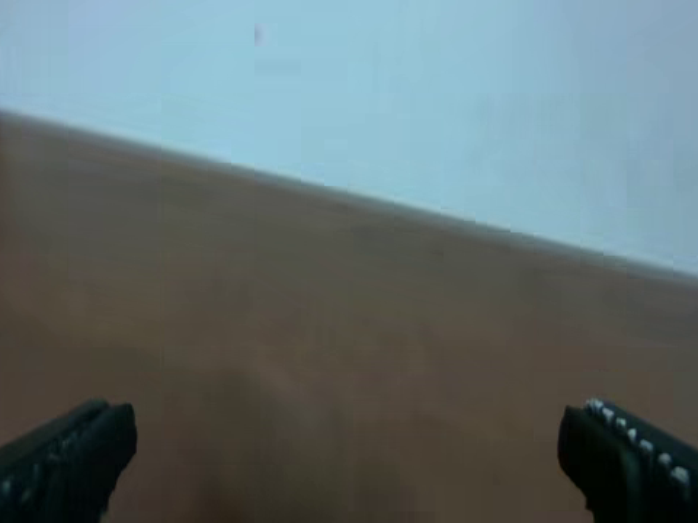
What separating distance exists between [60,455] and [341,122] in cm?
54.6

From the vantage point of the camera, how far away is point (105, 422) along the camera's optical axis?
8.9 centimetres

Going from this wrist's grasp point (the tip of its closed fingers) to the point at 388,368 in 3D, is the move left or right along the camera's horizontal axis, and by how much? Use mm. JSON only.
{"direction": "right", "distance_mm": 30}

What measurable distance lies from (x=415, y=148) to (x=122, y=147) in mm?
375

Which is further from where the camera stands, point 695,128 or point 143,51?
point 143,51

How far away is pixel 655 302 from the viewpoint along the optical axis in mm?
525

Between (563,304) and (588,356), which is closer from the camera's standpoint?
(588,356)

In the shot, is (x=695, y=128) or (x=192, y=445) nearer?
(x=192, y=445)

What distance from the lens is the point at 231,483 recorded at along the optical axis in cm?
25.4

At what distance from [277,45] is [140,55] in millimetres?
174

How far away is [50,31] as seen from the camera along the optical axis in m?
0.577

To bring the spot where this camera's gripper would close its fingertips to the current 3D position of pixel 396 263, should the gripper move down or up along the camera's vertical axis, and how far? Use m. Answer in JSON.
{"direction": "up", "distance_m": 0.032}

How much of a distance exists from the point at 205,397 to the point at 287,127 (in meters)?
0.389

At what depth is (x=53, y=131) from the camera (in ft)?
2.007

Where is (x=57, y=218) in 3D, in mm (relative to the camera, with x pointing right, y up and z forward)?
(-271, 40, 438)

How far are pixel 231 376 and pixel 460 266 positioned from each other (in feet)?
0.939

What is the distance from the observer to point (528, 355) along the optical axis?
400 millimetres

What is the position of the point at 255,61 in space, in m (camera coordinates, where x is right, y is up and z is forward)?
(-0.112, 0.238, 0.561)

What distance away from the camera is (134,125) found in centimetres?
62.1

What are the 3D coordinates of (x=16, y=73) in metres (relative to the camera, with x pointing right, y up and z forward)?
(-0.431, 0.244, 0.609)

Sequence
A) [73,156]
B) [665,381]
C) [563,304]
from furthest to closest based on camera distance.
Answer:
[73,156]
[563,304]
[665,381]

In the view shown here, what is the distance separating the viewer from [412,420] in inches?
12.39

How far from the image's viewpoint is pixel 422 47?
0.528 metres

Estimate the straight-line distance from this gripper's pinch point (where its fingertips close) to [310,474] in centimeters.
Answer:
19.4

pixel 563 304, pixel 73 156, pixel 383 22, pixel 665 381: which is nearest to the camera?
pixel 665 381

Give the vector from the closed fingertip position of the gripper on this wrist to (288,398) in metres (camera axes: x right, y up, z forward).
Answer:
(-0.039, -0.056, 0.215)

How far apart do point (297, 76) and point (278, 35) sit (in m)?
0.048
